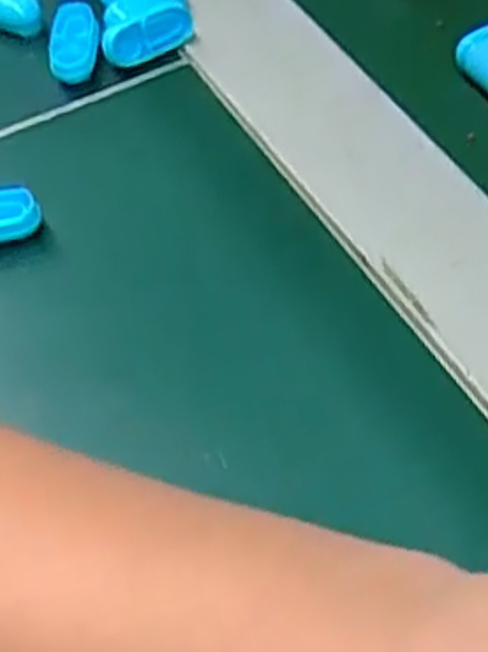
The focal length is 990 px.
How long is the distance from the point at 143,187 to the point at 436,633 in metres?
0.211

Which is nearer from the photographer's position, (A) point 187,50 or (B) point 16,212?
(B) point 16,212

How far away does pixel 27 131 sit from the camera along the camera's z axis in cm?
35.4

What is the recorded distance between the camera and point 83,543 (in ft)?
0.595

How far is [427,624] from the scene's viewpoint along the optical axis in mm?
164

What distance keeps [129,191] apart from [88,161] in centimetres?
1.9

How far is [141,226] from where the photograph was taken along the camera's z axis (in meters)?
0.336

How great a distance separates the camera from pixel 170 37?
367 millimetres

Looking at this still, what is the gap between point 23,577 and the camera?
177 mm

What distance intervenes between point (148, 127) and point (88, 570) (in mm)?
202

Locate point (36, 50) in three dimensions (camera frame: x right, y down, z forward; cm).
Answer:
(-7.4, -9.9, 37.2)

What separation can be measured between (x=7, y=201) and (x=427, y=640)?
0.205 metres

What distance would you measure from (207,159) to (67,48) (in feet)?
0.225

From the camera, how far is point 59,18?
0.364m

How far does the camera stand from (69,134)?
0.353 m

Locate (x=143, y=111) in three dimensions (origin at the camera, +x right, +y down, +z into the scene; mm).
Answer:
(-34, -74, 353)

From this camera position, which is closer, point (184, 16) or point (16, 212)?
point (16, 212)

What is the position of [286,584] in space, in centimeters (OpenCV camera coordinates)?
(0.7, 4.6, 17.3)

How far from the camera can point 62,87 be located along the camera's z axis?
14.22 inches
